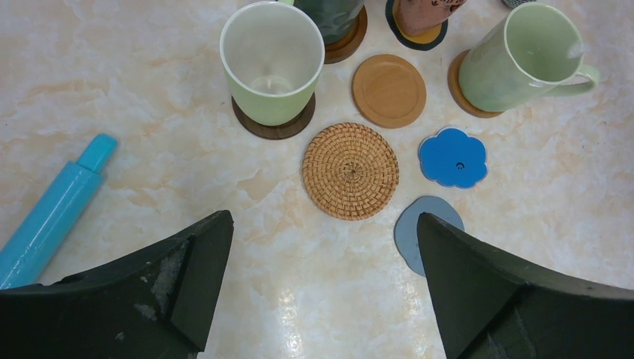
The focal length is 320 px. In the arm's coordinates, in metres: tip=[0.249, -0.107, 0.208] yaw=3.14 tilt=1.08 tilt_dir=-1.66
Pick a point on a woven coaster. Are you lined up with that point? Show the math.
Woven coaster: at (351, 164)
Where the gripper would land if lowered vertically: (291, 234)
Error right in the image ≈ 0.063 m
Error up in the image ≈ 0.076 m
Image right, in the arm's axes = (cos(yaw), sin(yaw)) = (cos(3.14), sin(3.14)) = (-1.000, 0.002)
Image up, in the arm's axes = (-sin(yaw), cos(yaw)) = (-0.002, -1.000)
Move = error right · image right + error up · image up = 0.063 · (-1.000, 0.002) + 0.076 · (-0.002, -1.000) = (-0.063, -0.076) m
Target = tip + move = (0.249, -0.107) + (-0.063, -0.076) = (0.186, -0.183) m
Length of the move = √((-0.063)² + (-0.076)²) = 0.099 m
Lined up (within 0.02 m)? 0.099 ≥ 0.02, so no
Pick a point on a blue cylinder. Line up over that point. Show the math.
Blue cylinder: at (27, 252)
Where the gripper would land if lowered vertically: (291, 234)
Error right in the image ≈ -0.224 m
Error up in the image ≈ -0.018 m
Image right, in the arm's axes = (cos(yaw), sin(yaw)) = (cos(3.14), sin(3.14)) = (-1.000, 0.002)
Image up, in the arm's axes = (-sin(yaw), cos(yaw)) = (-0.002, -1.000)
Move = error right · image right + error up · image up = -0.224 · (-1.000, 0.002) + (-0.018) · (-0.002, -1.000) = (0.224, 0.018) m
Target = tip + move = (0.249, -0.107) + (0.224, 0.018) = (0.473, -0.089) m
Length of the move = √(0.224² + 0.018²) = 0.225 m
Lined up before moving (within 0.02 m)? 0.225 ≥ 0.02, so no
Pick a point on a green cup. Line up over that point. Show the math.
Green cup: at (527, 40)
Where the gripper would land if lowered vertically: (291, 234)
Error right in the image ≈ 0.250 m
Error up in the image ≈ 0.210 m
Image right, in the arm's axes = (cos(yaw), sin(yaw)) = (cos(3.14), sin(3.14)) = (-1.000, 0.002)
Image up, in the arm's axes = (-sin(yaw), cos(yaw)) = (-0.002, -1.000)
Move = error right · image right + error up · image up = 0.250 · (-1.000, 0.002) + 0.210 · (-0.002, -1.000) = (-0.250, -0.209) m
Target = tip + move = (0.249, -0.107) + (-0.250, -0.209) = (-0.001, -0.316) m
Length of the move = √((-0.250)² + (-0.209)²) = 0.326 m
Lined up before moving (within 0.02 m)? 0.326 ≥ 0.02, so no
